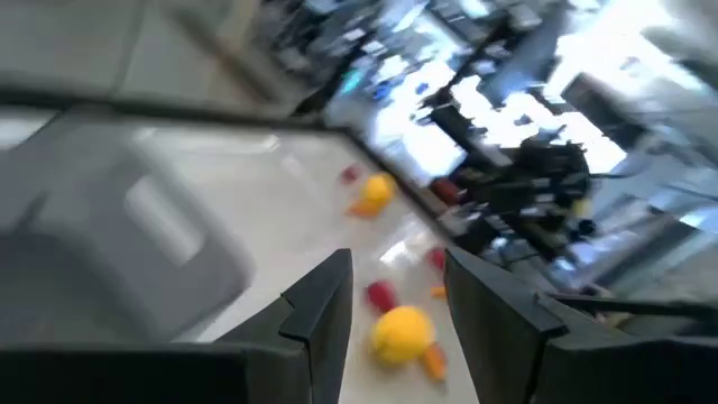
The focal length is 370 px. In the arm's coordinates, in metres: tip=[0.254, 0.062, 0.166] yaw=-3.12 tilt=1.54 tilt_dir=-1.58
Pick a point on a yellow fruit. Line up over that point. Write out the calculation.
Yellow fruit: pixel (402, 334)
Going straight down, the gripper lands: below the image
Error right in the image ≈ 0.121 m
Error up in the image ≈ 0.160 m
Image right, in the arm's axes = (cos(yaw), sin(yaw)) = (cos(-3.12), sin(-3.12)) = (-1.000, -0.022)
Image up, in the arm's axes = (-sin(yaw), cos(yaw)) = (0.022, -1.000)
Move = error right * image right + error up * image up = 0.121 * (-1.000, -0.022) + 0.160 * (0.022, -1.000) = (-0.117, -0.163) m
New position = tip + move = (0.254, 0.062) + (-0.117, -0.163) = (0.137, -0.101) m
Distance to move = sqrt((-0.117)^2 + (-0.163)^2) = 0.201 m
Lined up before the move (within 0.02 m)? 0.201 >= 0.02, so no
